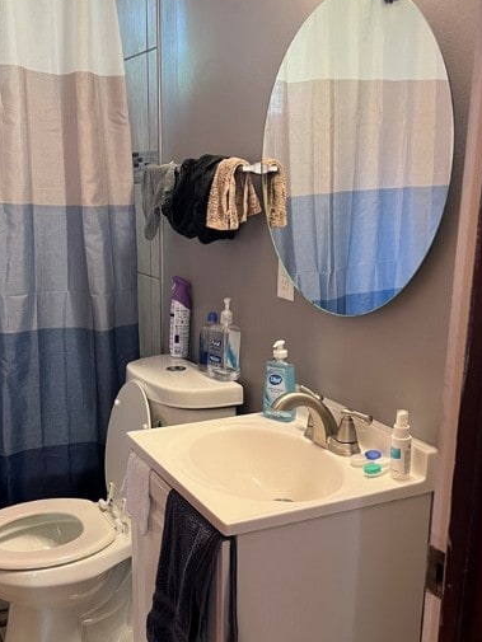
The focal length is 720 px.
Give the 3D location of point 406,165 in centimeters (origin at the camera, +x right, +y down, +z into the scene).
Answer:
(32, -30, 143)

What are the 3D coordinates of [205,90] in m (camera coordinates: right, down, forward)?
(-0.10, -0.65, 2.09)

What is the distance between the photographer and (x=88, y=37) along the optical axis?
2.23 m

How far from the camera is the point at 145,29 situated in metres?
2.38

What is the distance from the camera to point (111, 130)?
7.50 ft

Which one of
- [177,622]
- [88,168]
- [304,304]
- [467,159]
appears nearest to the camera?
[467,159]

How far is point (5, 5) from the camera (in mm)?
2114

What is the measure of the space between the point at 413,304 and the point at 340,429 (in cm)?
30

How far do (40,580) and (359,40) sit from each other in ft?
4.90

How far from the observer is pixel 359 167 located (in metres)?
1.55

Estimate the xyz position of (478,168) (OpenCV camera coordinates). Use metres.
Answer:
(0.22, -0.14, 0.69)

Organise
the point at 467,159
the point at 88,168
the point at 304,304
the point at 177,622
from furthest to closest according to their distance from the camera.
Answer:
1. the point at 88,168
2. the point at 304,304
3. the point at 177,622
4. the point at 467,159

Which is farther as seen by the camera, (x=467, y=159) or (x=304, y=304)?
(x=304, y=304)

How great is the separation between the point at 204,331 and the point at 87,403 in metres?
0.54

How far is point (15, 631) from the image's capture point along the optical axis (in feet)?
6.54

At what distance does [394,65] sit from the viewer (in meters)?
1.44

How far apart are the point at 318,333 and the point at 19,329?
1.03m

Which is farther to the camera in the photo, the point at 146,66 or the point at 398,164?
the point at 146,66

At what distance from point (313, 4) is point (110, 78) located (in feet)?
2.77

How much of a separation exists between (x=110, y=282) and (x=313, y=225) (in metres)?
0.90

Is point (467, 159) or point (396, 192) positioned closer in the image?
point (467, 159)

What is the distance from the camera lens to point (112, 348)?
2417 mm

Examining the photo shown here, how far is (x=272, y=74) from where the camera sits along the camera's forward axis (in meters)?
1.80
